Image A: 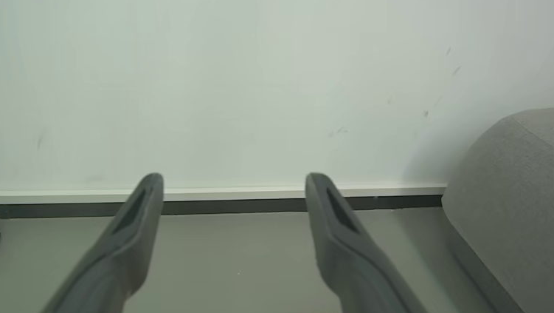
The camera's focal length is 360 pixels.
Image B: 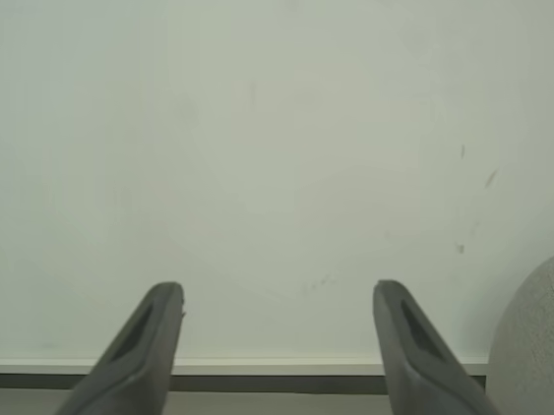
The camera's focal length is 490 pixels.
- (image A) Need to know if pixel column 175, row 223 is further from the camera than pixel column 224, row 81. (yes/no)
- Yes
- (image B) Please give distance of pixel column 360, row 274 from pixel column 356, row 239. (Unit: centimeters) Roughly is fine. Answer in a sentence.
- From pixel column 360, row 274 to pixel column 356, row 239 it is 5 centimetres.
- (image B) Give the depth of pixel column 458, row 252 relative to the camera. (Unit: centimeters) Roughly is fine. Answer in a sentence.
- Along the camera's viewing axis, pixel column 458, row 252 is 60 centimetres out.
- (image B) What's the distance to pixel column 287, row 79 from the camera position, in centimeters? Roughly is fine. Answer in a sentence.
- From the lens, pixel column 287, row 79 is about 56 centimetres away.
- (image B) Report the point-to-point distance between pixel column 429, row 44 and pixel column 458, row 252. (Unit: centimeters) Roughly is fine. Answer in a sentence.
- Measured in 3D, the distance from pixel column 429, row 44 to pixel column 458, row 252 is 25 centimetres.
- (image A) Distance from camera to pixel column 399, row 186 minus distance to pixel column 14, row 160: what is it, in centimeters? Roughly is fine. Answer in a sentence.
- The camera's distance to pixel column 399, row 186 is greater than its distance to pixel column 14, row 160 by 24 centimetres.
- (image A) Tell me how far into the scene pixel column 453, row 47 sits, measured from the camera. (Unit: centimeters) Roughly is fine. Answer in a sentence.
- The camera depth at pixel column 453, row 47 is 71 centimetres.
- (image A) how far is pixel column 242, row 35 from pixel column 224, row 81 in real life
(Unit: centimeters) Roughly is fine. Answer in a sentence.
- The 3D distance between pixel column 224, row 81 and pixel column 242, row 35 comes to 8 centimetres.
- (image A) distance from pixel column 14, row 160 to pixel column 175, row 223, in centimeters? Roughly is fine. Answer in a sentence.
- In the real scene, pixel column 14, row 160 and pixel column 175, row 223 are separated by 34 centimetres, point to point.
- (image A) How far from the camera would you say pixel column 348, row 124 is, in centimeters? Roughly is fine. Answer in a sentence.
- Along the camera's viewing axis, pixel column 348, row 124 is 75 centimetres out.
